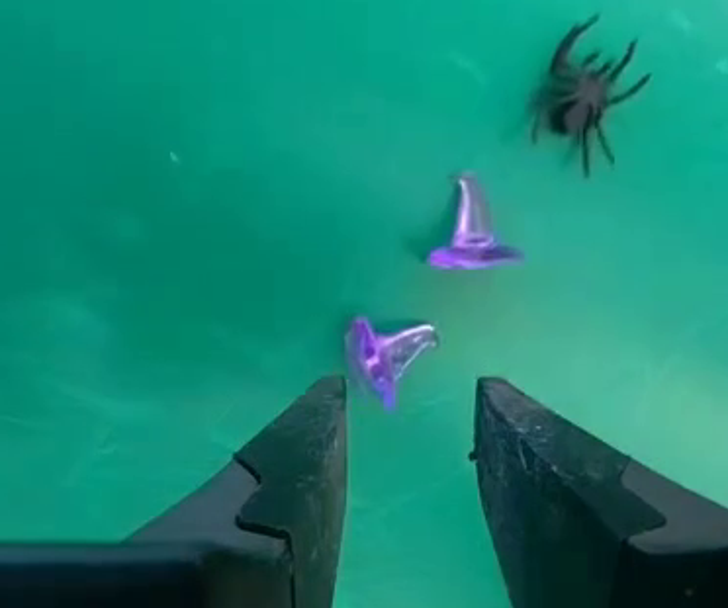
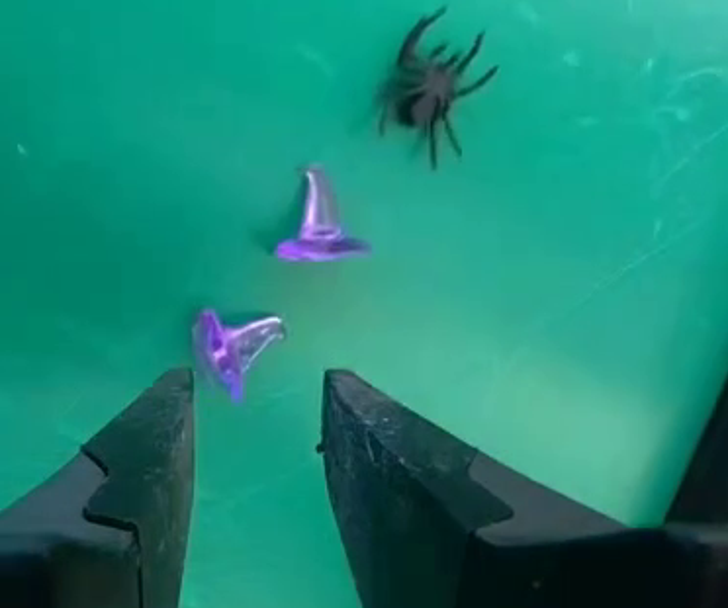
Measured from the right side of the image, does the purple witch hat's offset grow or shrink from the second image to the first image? Shrink.
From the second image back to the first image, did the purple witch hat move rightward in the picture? Yes.
